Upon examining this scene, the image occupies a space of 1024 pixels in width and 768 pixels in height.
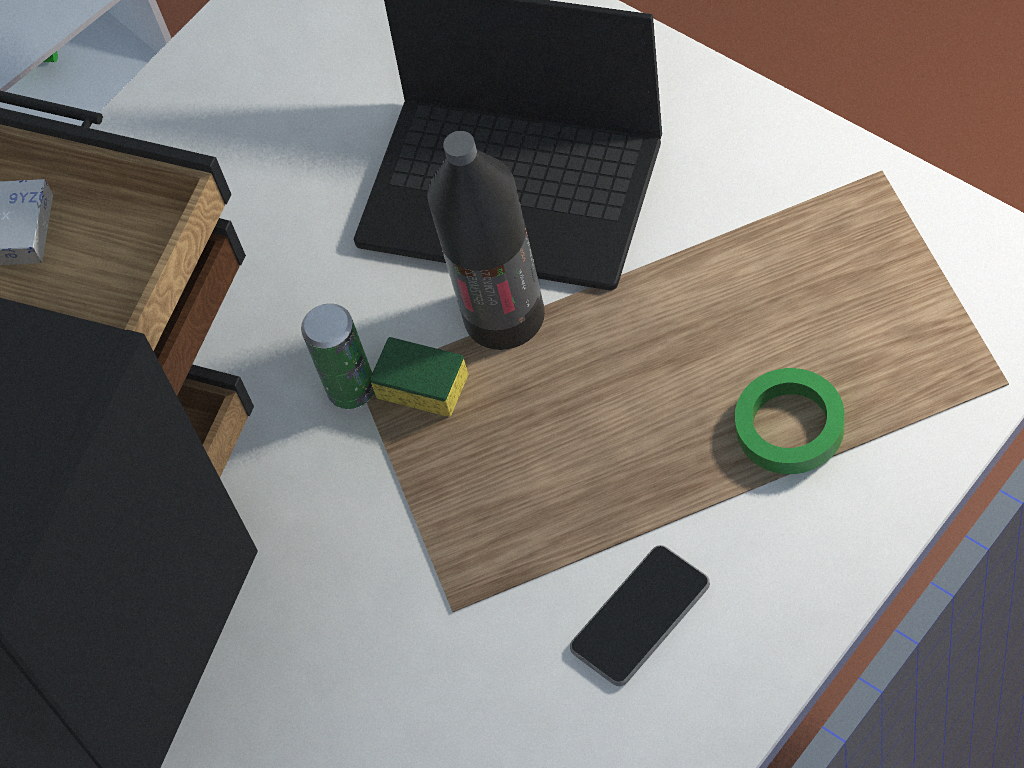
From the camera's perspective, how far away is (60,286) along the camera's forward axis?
214.9 cm

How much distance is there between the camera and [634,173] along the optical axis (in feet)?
8.317

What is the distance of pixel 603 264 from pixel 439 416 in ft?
0.799

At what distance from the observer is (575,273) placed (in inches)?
97.64

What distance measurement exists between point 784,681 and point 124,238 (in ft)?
2.483

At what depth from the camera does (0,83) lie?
132.31 inches

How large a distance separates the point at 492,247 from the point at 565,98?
31.9cm

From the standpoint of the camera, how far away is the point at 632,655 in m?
2.256

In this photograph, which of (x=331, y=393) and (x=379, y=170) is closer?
(x=331, y=393)

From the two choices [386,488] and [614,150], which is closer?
[386,488]

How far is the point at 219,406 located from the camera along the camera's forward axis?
2.327 m

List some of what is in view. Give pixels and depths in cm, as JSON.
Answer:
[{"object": "bottle", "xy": [485, 245], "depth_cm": 228.9}, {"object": "phone", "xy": [639, 615], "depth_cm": 227.6}]

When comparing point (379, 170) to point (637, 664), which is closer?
point (637, 664)

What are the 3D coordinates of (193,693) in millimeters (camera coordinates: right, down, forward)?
(-317, 308, 2308)

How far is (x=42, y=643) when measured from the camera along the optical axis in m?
1.969

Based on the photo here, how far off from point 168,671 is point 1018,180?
1608 mm

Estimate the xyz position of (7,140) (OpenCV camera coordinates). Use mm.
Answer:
(-479, -231, 2199)

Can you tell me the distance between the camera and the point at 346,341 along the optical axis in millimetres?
2341
